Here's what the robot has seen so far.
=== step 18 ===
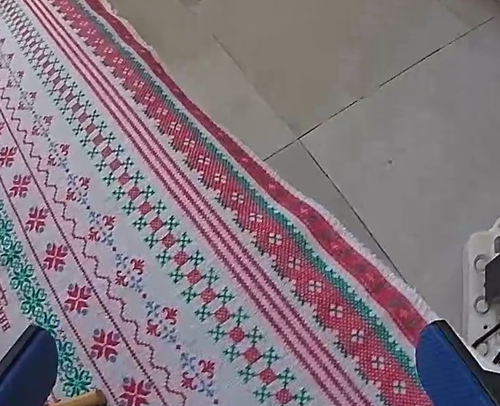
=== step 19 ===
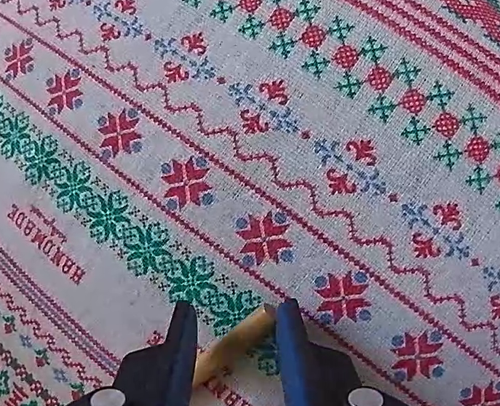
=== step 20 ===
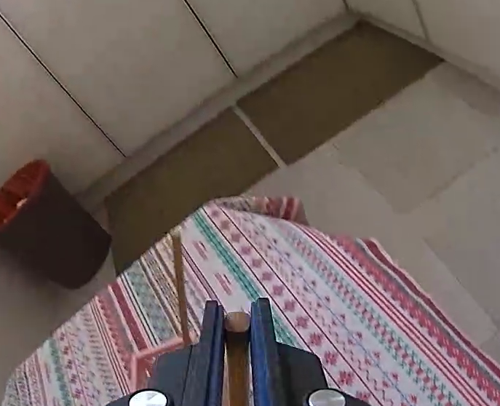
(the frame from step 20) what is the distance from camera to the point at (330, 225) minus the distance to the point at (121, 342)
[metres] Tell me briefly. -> 0.312 m farther.
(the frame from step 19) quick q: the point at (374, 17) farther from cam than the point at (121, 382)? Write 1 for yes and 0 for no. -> 1
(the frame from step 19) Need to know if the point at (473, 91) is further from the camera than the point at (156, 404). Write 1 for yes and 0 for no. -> 1
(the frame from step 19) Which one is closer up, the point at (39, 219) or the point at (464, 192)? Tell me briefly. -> The point at (464, 192) is nearer the lens.
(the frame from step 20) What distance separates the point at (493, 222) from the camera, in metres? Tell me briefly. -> Close to 0.713 m.
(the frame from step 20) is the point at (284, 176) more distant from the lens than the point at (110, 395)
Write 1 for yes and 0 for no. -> 1
